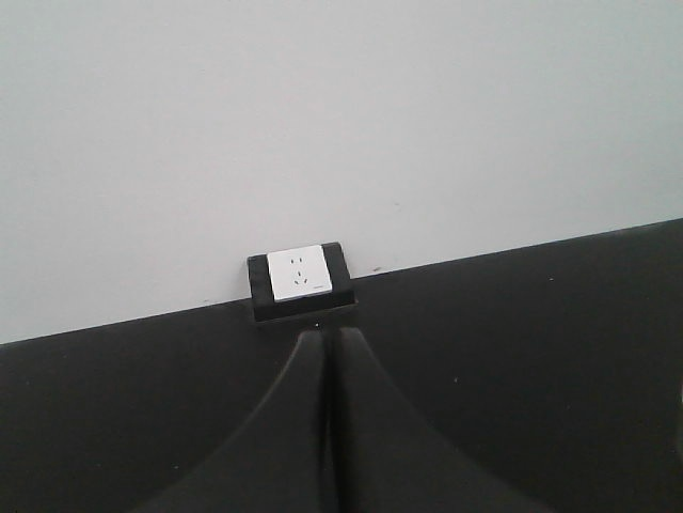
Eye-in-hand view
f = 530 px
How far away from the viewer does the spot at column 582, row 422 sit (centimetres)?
It's roughly 47.6 centimetres from the lens.

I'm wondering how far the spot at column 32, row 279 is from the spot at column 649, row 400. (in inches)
I get 30.1 inches.

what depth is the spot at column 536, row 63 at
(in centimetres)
Roughly 78.3 centimetres.

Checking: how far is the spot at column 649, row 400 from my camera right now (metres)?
It's roughly 0.495 metres from the lens.

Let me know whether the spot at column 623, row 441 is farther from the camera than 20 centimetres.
yes

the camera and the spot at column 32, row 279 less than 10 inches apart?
no

